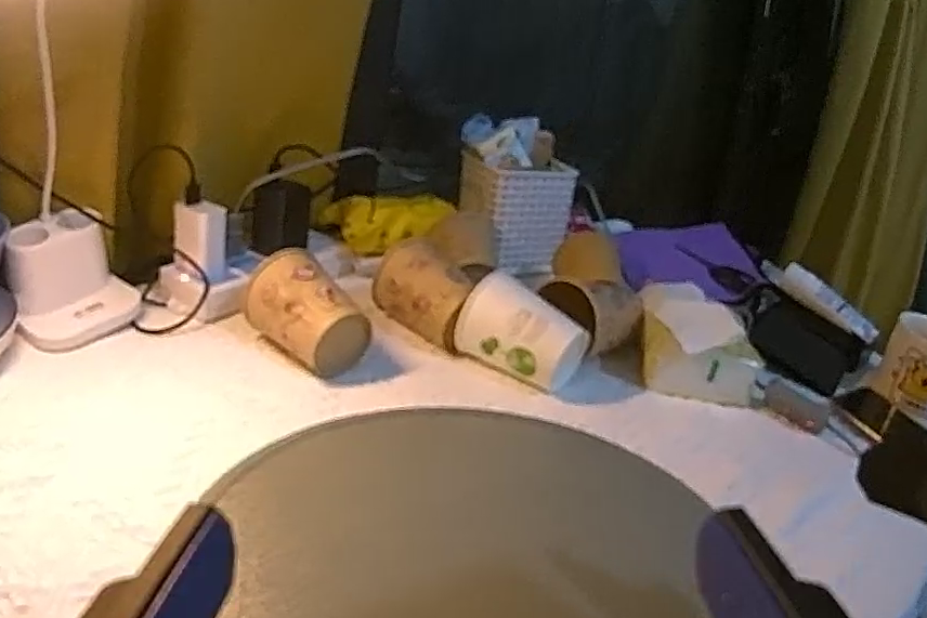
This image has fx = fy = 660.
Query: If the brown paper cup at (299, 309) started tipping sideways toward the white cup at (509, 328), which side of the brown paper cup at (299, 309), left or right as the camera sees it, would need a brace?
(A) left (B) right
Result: (B)
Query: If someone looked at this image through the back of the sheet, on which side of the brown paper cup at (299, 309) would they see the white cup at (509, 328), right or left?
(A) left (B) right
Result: (A)
